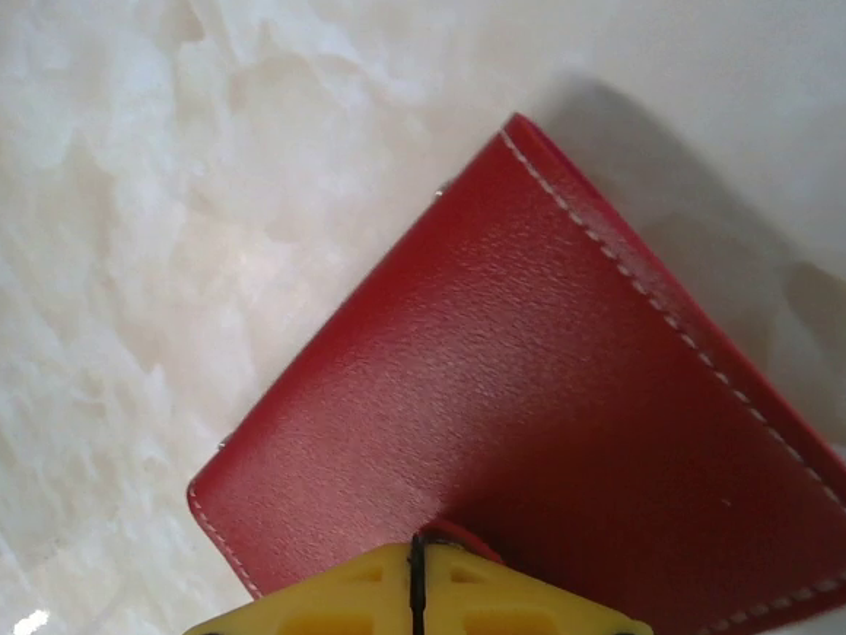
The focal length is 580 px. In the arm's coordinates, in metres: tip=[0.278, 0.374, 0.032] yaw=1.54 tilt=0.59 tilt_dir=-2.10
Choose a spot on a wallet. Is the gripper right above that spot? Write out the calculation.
Wallet: at (534, 409)
Where the gripper would land: (478, 519)
Error right in the image ≈ 0.016 m
Error up in the image ≈ 0.030 m
Image right, in the arm's axes = (cos(yaw), sin(yaw)) = (cos(1.54), sin(1.54)) = (0.031, 1.000)
Image up, in the arm's axes = (-sin(yaw), cos(yaw)) = (-1.000, 0.031)
Move = error right * image right + error up * image up = 0.016 * (0.031, 1.000) + 0.030 * (-1.000, 0.031) = (-0.030, 0.017) m
Goal = tip + move = (0.278, 0.374) + (-0.030, 0.017) = (0.248, 0.391) m
Length of the move = sqrt((-0.030)^2 + 0.017^2) = 0.034 m
Lined up (within 0.02 m)? 0.034 >= 0.02, so no
